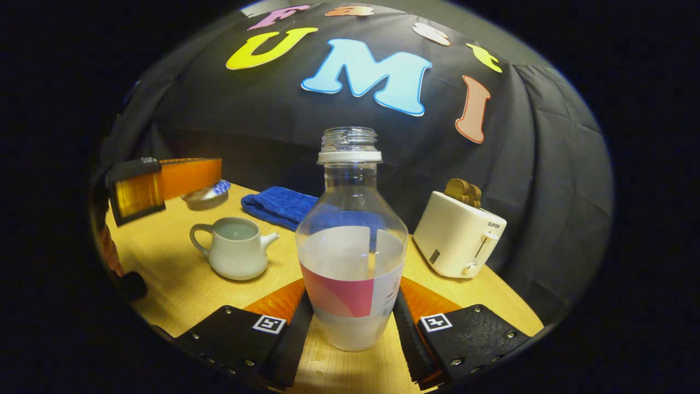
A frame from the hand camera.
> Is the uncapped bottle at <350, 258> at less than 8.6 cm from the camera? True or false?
true
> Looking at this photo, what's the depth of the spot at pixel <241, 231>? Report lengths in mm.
173 mm
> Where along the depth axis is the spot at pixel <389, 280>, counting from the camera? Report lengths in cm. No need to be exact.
7 cm
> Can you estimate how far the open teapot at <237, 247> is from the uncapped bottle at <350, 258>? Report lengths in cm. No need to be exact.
14 cm
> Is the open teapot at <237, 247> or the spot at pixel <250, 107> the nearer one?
the open teapot at <237, 247>
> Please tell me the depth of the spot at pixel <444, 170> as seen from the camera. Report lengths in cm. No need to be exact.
42 cm
